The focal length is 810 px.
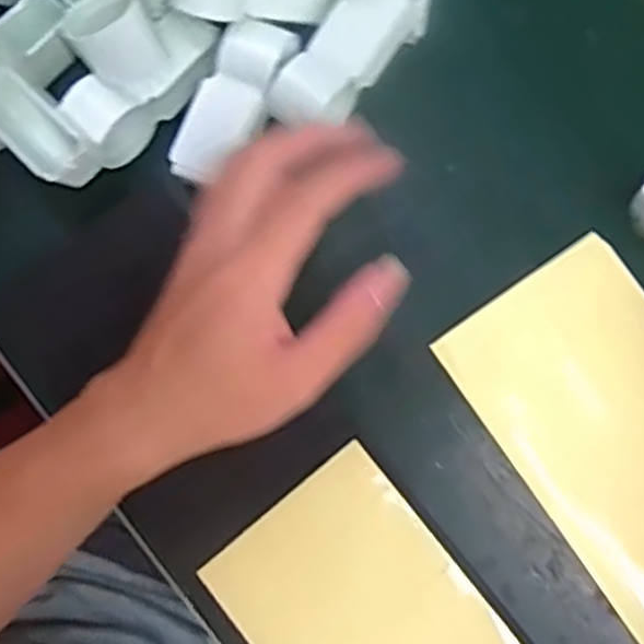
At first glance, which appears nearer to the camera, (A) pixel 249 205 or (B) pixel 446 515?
(A) pixel 249 205

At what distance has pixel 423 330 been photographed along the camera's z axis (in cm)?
41.6

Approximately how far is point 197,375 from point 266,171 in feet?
0.293

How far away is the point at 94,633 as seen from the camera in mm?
513

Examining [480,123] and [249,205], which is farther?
[480,123]

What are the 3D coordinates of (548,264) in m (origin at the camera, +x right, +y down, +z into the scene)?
(0.120, -0.031, 0.417)

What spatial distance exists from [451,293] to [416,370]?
0.144 ft

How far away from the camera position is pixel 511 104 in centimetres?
43.6

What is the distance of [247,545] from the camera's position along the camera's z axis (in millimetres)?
415

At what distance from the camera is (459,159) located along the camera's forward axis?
16.86 inches

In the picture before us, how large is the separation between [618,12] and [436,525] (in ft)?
0.993

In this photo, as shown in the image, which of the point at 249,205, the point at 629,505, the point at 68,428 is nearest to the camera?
the point at 249,205

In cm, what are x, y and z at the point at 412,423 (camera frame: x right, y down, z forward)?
(4.7, 5.1, 41.3)

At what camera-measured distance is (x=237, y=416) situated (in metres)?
0.347

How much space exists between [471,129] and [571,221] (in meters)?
0.074

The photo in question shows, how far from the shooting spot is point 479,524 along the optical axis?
1.329ft

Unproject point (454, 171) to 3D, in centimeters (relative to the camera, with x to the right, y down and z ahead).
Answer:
(7.2, -8.2, 42.6)

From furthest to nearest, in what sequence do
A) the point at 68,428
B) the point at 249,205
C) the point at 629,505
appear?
the point at 629,505 > the point at 68,428 > the point at 249,205

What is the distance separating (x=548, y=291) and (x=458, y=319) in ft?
0.162

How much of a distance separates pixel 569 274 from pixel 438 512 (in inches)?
5.48

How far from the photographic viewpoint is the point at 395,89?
1.420ft

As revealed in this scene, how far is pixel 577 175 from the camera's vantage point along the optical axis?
0.429 metres

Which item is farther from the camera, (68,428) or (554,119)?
(554,119)
